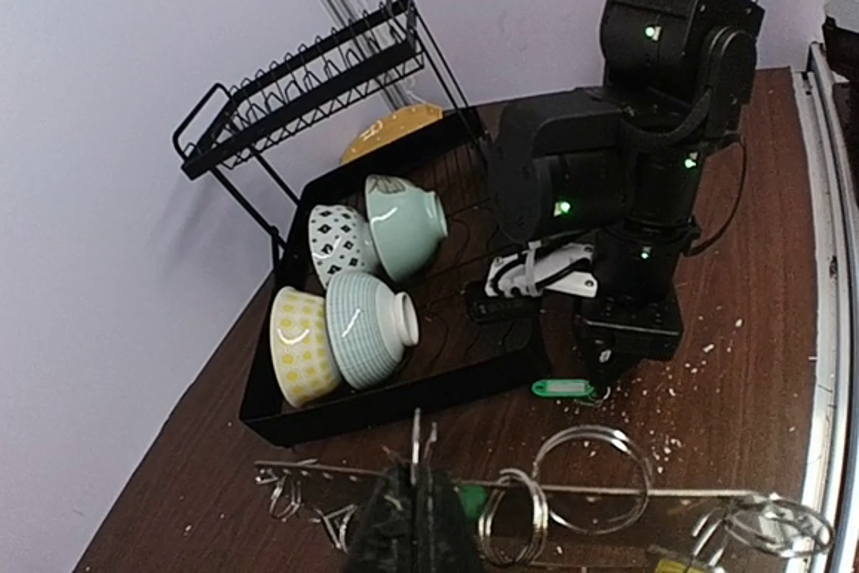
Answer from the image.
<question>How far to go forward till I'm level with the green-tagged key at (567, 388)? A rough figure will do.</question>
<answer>Approx. 22 centimetres.</answer>
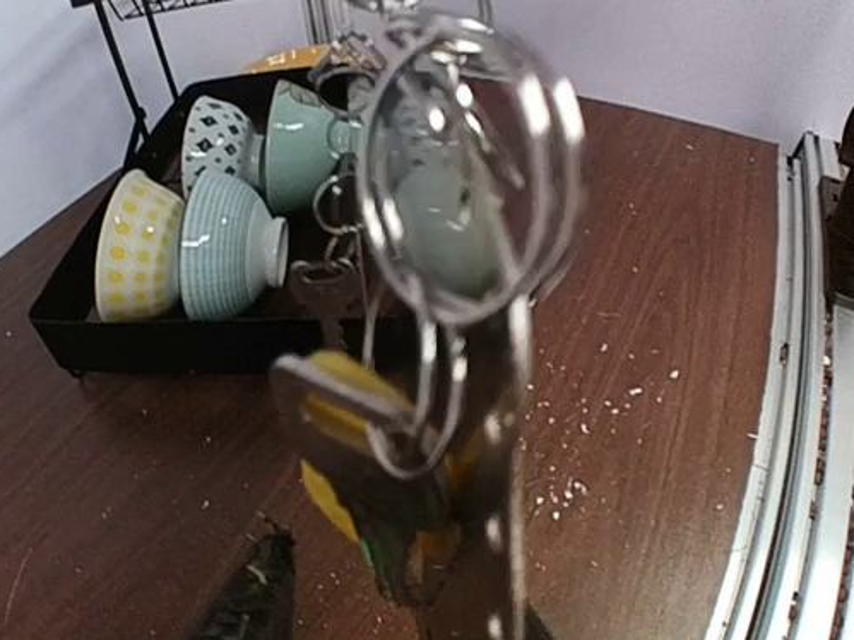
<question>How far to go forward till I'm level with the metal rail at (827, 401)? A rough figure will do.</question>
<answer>Approx. 18 centimetres.</answer>
